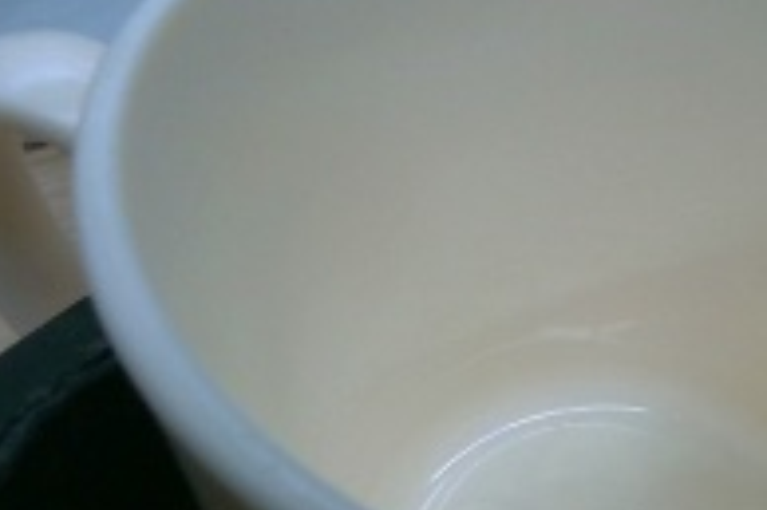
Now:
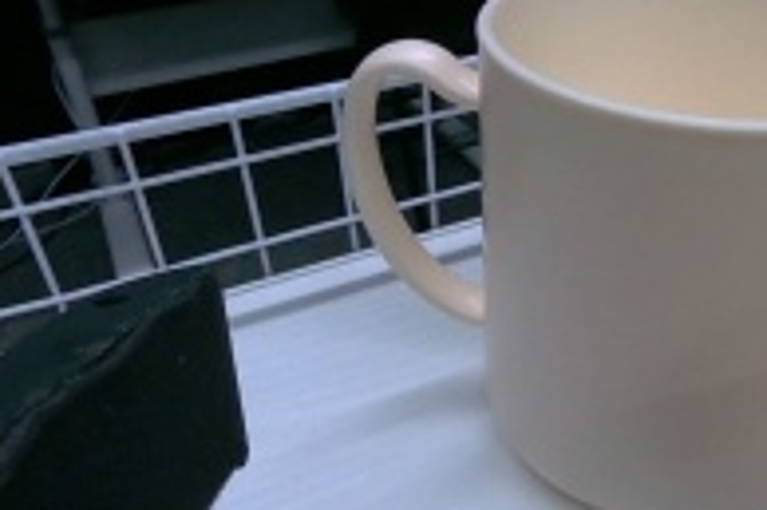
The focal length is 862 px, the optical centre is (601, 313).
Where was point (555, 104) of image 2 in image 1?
moved
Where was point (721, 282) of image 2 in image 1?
out of view
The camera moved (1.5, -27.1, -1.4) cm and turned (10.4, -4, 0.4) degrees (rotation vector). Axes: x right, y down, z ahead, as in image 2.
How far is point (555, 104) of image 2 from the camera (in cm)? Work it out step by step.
In image 1: it moved, so can't triangulate
Estimated depth ≈ 12.5 cm
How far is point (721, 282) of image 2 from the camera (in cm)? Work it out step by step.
In image 1: out of view, so can't triangulate
Estimated depth ≈ 13.2 cm
